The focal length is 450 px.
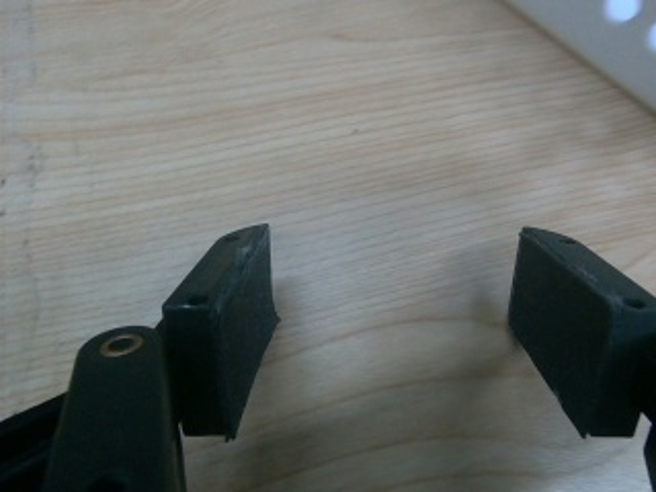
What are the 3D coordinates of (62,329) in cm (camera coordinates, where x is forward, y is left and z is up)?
(11.1, 6.4, -2.0)

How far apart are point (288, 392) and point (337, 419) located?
1.3 centimetres

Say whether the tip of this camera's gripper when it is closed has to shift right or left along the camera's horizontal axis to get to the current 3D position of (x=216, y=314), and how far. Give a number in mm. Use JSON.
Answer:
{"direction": "left", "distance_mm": 33}

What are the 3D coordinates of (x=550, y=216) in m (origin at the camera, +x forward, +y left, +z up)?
(0.117, -0.060, 0.008)

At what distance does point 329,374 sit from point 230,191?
0.06m

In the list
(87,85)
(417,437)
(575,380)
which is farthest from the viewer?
(87,85)

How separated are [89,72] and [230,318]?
116 millimetres

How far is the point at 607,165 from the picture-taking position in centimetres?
12.2

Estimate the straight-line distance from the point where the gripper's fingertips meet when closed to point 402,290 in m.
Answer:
0.005

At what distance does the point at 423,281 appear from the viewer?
11.2cm

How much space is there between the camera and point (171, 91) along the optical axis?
0.14 m

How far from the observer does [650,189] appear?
0.12 m

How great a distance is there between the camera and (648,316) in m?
0.06

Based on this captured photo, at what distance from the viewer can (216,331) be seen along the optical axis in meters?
0.07

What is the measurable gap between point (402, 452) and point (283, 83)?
11.0 cm

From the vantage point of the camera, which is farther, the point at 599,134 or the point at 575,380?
the point at 599,134

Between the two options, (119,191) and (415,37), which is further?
(415,37)

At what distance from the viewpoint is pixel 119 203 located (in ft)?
0.41

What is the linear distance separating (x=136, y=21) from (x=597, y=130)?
0.504 feet

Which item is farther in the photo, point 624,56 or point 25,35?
point 25,35

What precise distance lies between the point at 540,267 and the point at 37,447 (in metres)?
0.09

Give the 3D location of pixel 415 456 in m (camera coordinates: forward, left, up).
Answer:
(0.095, -0.019, -0.046)

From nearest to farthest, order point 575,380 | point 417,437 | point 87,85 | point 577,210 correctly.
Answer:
point 575,380, point 417,437, point 577,210, point 87,85

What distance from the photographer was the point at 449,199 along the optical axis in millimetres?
121

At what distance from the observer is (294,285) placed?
113 mm

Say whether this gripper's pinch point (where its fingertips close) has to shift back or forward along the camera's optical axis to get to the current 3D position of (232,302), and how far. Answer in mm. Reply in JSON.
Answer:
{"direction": "back", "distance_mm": 40}

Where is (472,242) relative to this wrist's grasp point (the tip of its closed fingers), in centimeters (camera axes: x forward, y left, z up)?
(0.3, -2.2, 0.8)
